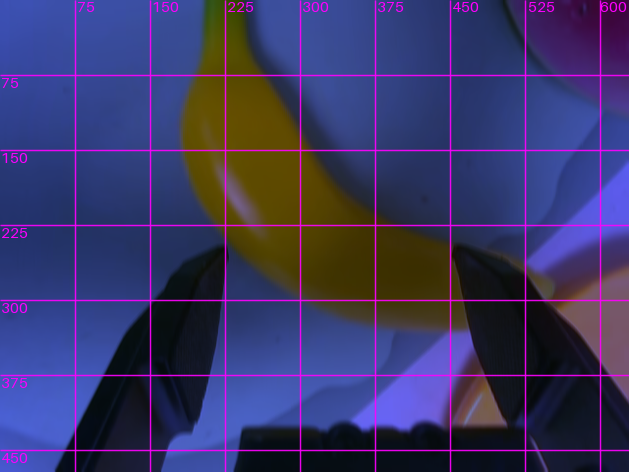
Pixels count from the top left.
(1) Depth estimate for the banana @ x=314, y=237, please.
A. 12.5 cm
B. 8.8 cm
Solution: A
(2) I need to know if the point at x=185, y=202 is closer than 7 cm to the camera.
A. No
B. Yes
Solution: A
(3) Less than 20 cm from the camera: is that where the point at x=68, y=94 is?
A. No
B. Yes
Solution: B
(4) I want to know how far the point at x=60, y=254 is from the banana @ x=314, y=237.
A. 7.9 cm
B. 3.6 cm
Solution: A
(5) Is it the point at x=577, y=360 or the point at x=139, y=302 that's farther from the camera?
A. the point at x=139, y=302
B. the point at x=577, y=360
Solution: A
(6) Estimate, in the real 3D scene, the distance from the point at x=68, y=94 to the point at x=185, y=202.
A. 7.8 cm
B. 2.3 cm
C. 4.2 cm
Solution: C
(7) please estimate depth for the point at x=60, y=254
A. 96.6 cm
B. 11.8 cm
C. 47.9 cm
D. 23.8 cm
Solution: B
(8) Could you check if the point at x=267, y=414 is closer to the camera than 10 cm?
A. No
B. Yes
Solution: A
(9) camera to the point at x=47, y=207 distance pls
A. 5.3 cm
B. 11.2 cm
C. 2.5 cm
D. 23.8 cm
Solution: B
